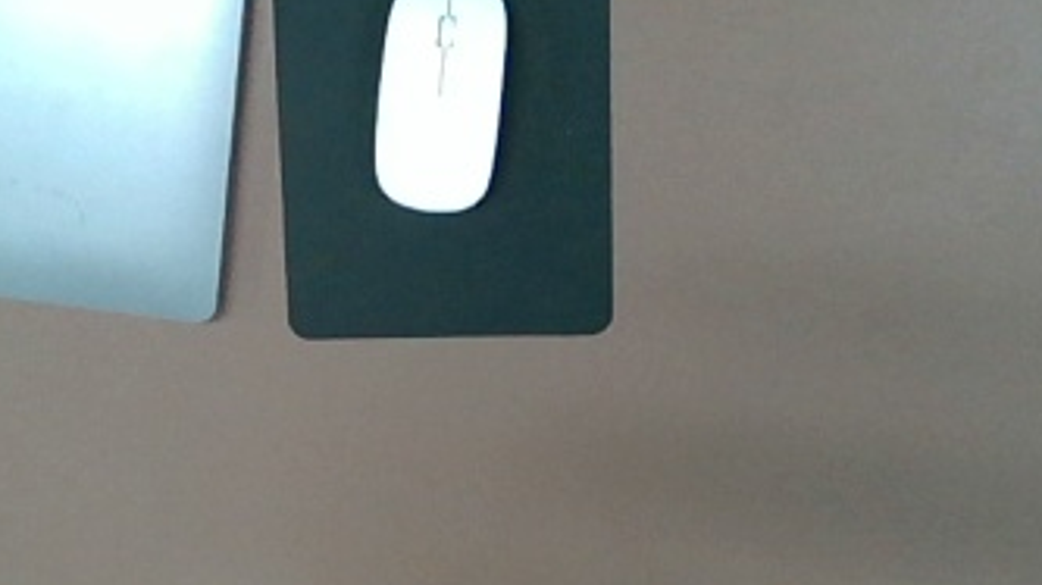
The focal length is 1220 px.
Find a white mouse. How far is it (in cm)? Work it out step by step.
Pixel: (452, 26)
Endpoints: (378, 88), (503, 98)
Apparent size = √((503 - 378)² + (98 - 88)²) = 125 px
Physical size ≈ 6.1 cm
Distance = focal length × physical size / apparent size = 1220 × 6.1 / 125 = 59.5 cm
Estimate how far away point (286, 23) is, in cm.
59.6
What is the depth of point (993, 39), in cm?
57.8
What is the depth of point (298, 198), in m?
0.61
